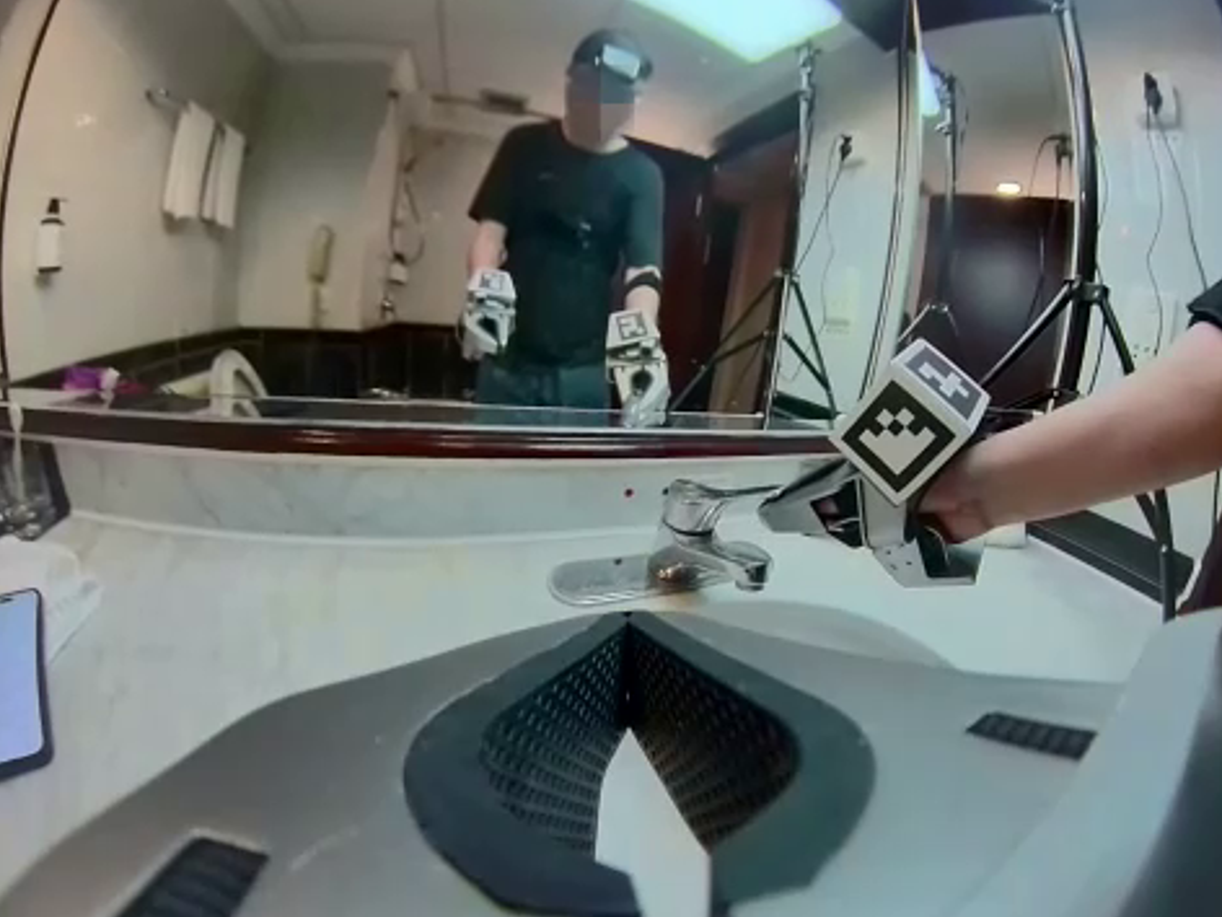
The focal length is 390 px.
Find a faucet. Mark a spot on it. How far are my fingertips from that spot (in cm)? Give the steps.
Where the fingertips would meet: pixel (650, 593), depth ≈ 11.0 cm
Faucet: pixel (689, 550), depth ≈ 35.9 cm
Forward = object depth - fingertip depth = 35.9 - 11.0 = 24.9 cm
Right of the fingertips ≈ 5.5 cm
Down from the fingertips ≈ 7.7 cm
Total distance = √(forward² + right² + down²) = √(24.9² + 5.5² + 7.7²) = 26.6 cm
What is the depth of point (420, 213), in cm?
179.0
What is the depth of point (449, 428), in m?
0.384
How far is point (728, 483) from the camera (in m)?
0.528
